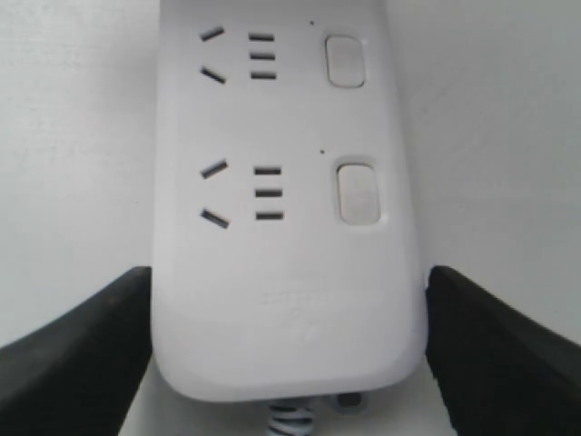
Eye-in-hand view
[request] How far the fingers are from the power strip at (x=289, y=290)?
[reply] 11 mm
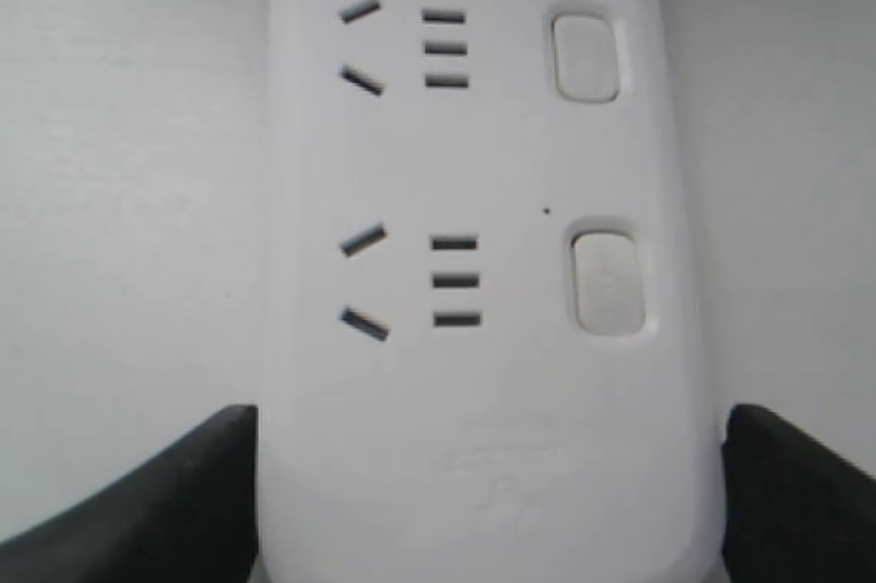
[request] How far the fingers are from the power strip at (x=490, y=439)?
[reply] 11 mm
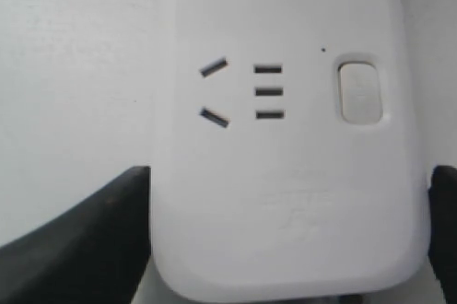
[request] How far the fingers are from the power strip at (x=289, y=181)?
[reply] 12 mm
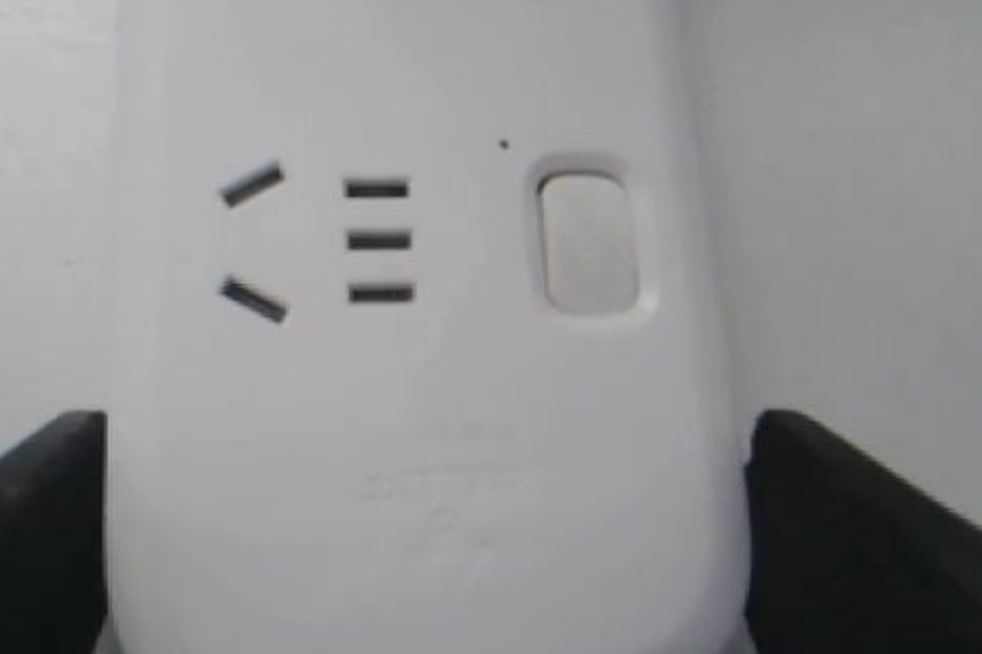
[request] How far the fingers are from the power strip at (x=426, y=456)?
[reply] 11 mm
